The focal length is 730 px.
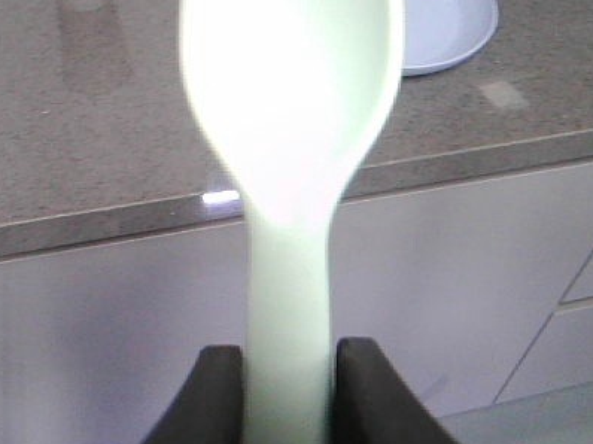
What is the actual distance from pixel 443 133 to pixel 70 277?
379mm

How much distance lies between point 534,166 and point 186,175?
0.355 m

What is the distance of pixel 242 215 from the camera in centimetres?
67.8

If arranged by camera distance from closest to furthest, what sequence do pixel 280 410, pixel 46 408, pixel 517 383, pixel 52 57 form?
1. pixel 280 410
2. pixel 52 57
3. pixel 46 408
4. pixel 517 383

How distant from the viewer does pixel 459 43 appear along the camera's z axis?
0.768m

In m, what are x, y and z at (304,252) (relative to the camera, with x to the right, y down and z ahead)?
(0.001, 0.005, 0.120)

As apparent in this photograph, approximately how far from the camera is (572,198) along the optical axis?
0.822 m

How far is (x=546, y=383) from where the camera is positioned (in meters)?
1.311

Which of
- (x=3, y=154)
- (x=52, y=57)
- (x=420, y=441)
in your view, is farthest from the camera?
(x=52, y=57)

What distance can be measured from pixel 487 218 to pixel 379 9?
0.696 meters

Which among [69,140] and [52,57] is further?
[52,57]

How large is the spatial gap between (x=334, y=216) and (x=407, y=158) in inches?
3.79

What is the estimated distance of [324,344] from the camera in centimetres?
11.9

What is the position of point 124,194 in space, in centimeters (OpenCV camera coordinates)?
(-14.9, -2.4, 63.1)

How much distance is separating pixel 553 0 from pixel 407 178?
319mm

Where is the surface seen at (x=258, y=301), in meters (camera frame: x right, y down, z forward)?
(-0.006, 0.013, 0.118)

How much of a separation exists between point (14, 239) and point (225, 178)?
18.6 centimetres

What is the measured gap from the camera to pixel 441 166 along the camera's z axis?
701mm

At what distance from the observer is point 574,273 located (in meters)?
0.982

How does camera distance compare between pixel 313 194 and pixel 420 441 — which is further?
pixel 313 194

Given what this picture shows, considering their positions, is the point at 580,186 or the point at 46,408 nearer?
the point at 580,186

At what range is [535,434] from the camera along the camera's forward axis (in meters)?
1.429

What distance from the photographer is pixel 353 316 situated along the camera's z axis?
91.2 cm
